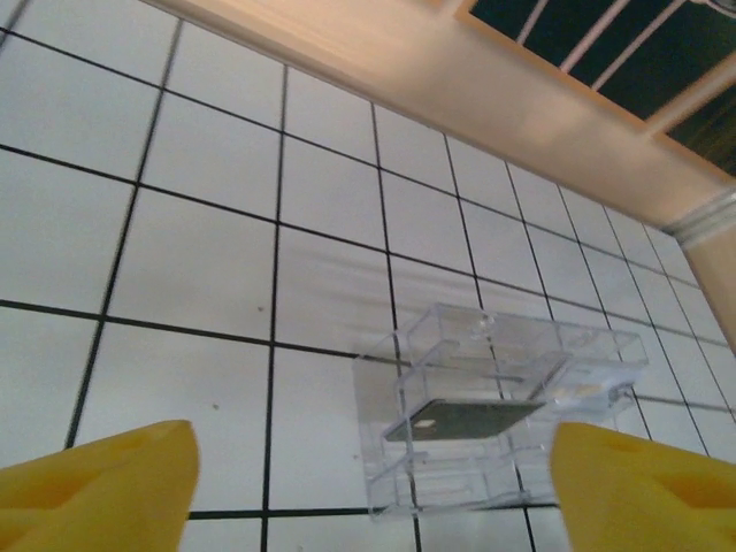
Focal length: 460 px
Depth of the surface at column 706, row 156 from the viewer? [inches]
About 25.9 inches.
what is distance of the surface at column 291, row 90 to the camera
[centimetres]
About 43.5 centimetres.
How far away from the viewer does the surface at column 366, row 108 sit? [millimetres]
About 483 millimetres.
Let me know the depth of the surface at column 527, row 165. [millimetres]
About 624 millimetres.
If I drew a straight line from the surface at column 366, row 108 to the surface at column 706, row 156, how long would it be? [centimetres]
About 52.8 centimetres.
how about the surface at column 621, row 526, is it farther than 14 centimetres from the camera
No.
